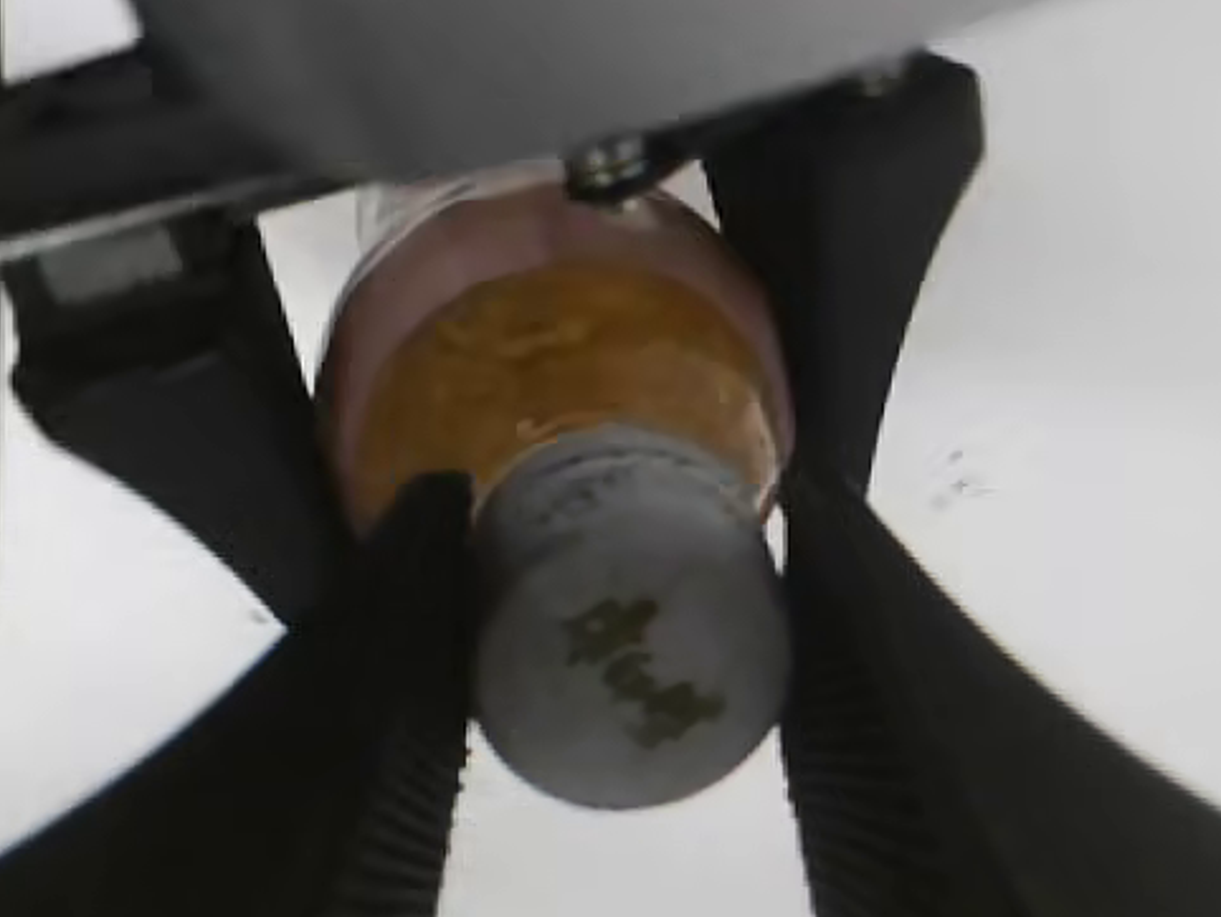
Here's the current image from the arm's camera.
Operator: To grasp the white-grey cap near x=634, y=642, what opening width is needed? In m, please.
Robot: 0.025 m
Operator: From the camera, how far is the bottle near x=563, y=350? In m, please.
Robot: 0.133 m
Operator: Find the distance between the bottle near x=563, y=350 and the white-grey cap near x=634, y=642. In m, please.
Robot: 0.039 m
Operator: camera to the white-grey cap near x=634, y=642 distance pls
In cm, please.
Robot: 10.2 cm
